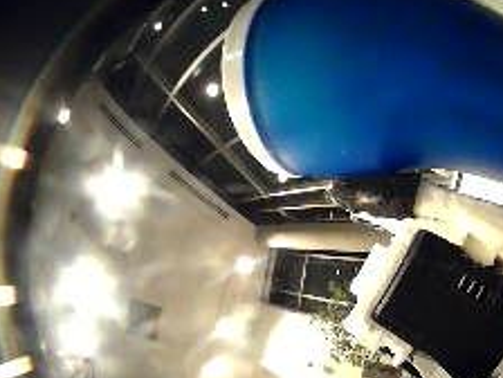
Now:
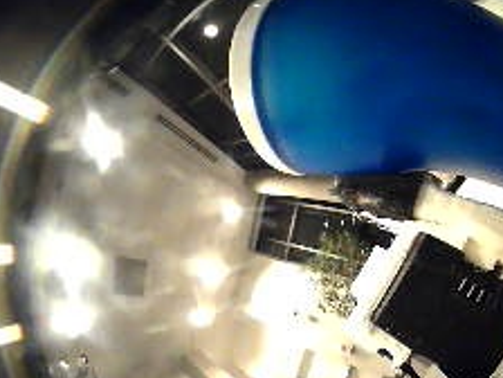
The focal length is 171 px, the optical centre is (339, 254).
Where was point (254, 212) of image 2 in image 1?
[266, 265]
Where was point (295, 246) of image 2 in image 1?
[305, 296]
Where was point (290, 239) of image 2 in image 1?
[302, 290]
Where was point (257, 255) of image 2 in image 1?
[270, 306]
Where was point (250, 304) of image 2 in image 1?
[264, 356]
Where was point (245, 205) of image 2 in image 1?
[258, 259]
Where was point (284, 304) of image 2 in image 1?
[298, 356]
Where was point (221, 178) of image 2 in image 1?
[233, 233]
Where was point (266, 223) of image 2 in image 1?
[277, 276]
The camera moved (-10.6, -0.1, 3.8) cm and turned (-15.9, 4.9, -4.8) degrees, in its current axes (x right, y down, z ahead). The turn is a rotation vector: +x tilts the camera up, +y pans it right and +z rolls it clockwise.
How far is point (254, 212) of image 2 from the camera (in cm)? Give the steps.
In image 1: (266, 265)
Lens distortion: too large to triangulate
Depth by eye ≈ 394.9 cm
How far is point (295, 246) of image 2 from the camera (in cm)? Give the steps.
In image 1: (305, 296)
Lens distortion: small
Without the rotation = (305, 296) rotated by (15.9, -4.9, 4.8) degrees = (289, 245)
Parallax in x = 289 - 295 = -6 px, too small to triangulate
Depth by eye ≈ 384.5 cm
